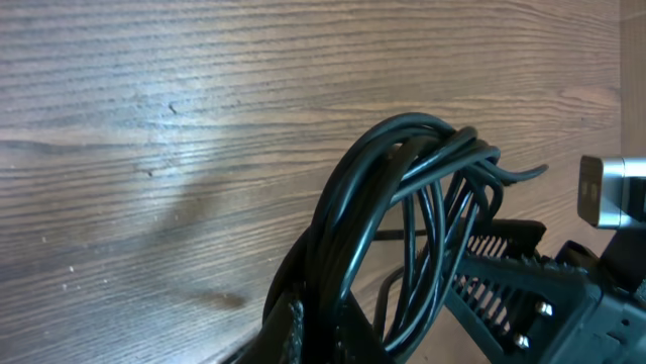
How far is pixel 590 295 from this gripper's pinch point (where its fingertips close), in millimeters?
136

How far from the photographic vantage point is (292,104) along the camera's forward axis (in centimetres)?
26.9

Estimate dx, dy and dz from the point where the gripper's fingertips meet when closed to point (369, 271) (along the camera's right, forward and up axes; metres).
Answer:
(0.046, 0.227, -0.054)

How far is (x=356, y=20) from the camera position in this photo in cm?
30.1

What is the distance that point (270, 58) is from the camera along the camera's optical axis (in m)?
0.26

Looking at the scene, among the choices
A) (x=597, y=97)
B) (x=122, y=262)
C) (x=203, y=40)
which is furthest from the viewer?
(x=597, y=97)

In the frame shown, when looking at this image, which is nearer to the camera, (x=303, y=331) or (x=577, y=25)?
(x=303, y=331)

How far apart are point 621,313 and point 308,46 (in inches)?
10.34

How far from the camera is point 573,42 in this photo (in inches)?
21.12

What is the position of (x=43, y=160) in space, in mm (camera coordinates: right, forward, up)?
(-161, 187, 13)

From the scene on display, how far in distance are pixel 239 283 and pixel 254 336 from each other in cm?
4.6

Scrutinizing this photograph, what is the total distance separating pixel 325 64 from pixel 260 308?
8.32 inches

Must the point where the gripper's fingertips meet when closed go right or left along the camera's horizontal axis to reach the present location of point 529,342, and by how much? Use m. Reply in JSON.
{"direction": "right", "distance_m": 0.106}

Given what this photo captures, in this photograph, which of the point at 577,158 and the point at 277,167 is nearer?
the point at 277,167

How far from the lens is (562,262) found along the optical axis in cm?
19.9

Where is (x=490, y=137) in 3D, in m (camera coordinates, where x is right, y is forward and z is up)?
(0.214, 0.420, 0.058)

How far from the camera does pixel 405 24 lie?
333mm

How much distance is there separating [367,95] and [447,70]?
0.408 ft

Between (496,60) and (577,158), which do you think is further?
(577,158)

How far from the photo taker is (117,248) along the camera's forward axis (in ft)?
0.68

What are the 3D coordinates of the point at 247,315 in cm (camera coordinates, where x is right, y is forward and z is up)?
(-6.0, 25.6, -10.5)

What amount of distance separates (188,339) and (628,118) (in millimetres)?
857

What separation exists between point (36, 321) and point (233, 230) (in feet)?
0.40

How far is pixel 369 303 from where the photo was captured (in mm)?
324

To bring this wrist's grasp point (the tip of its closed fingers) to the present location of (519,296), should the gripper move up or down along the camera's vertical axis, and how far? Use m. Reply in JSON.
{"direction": "down", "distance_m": 0.027}

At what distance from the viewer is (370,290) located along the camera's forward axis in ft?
1.06

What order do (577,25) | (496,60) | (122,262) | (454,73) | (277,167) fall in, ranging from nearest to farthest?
(122,262) → (277,167) → (454,73) → (496,60) → (577,25)
